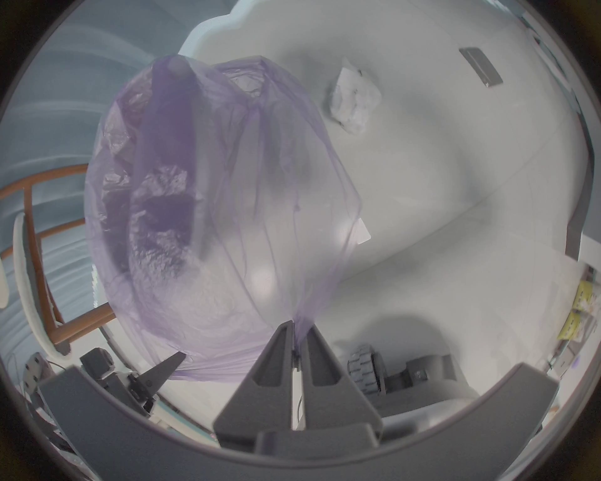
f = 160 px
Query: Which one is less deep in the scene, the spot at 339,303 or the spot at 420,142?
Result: the spot at 420,142
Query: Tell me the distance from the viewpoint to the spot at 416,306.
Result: 302 millimeters
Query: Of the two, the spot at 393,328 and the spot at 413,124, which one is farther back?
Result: the spot at 393,328
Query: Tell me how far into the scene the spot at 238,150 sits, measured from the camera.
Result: 237 millimeters
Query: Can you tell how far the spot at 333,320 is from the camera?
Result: 351 millimeters
